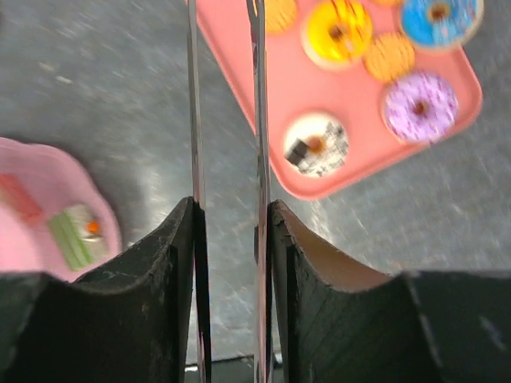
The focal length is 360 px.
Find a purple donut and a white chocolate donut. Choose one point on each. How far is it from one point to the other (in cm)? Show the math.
Purple donut: at (420, 104), depth ≈ 34.7 cm
White chocolate donut: at (315, 140), depth ≈ 35.1 cm
Difference across the image ≈ 10.8 cm
Depth difference = 35.1 - 34.7 = 0.4 cm
Straight-line distance = √(difference across the image² + depth difference²) = √(10.8² + 0.4²) = 10.8 cm
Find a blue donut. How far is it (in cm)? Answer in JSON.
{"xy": [441, 13], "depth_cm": 33.2}
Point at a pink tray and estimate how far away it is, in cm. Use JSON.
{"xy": [347, 94], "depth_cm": 37.5}
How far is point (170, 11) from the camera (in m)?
0.391
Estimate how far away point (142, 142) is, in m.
0.403
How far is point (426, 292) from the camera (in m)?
0.035
